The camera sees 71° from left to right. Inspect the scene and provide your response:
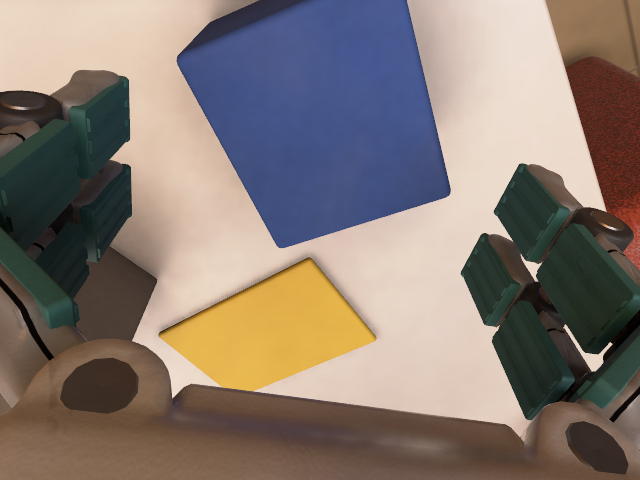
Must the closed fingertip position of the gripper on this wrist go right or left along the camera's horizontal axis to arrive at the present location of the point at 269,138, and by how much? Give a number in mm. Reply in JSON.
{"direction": "left", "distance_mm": 19}

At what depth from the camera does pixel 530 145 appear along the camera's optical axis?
0.777 feet

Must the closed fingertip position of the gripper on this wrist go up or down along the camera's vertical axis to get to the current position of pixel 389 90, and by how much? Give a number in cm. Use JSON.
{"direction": "up", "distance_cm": 3.6}

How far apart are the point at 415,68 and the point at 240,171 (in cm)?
7.6

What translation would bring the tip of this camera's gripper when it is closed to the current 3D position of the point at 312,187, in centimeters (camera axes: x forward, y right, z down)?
(3.4, -0.3, -0.4)

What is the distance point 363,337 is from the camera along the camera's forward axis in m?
0.318

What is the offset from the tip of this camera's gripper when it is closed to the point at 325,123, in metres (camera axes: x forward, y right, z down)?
(0.018, 0.002, -0.026)

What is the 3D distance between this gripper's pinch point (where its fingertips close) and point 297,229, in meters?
0.049

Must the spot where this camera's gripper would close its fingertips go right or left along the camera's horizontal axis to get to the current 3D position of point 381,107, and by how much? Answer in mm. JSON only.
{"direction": "right", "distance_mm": 23}

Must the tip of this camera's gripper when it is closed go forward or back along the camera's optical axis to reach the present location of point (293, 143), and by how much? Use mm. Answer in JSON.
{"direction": "forward", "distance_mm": 23}

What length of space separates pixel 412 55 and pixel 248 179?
0.077m

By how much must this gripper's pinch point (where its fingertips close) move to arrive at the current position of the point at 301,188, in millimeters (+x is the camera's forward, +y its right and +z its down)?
(34, -7, -4)

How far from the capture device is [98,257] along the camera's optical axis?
130 mm

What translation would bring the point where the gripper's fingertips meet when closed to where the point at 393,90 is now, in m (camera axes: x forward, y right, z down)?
(0.011, 0.027, -0.036)

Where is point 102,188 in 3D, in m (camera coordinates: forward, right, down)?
(0.128, -0.063, -0.015)

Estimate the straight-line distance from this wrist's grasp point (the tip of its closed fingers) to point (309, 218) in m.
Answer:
0.044

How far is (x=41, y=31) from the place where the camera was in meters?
0.202

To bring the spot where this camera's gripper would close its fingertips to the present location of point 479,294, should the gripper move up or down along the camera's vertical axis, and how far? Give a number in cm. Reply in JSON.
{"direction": "down", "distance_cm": 3.6}

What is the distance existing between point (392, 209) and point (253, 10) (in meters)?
0.096

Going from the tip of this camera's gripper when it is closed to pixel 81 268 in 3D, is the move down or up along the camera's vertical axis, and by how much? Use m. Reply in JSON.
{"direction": "down", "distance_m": 0.025}
